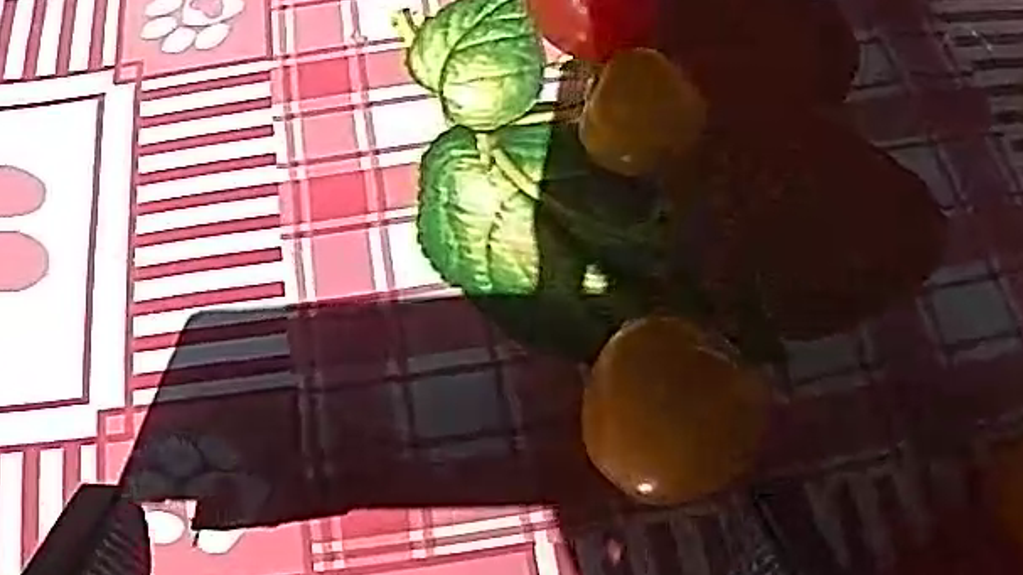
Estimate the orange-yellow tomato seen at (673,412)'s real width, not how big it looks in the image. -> 2.4 cm
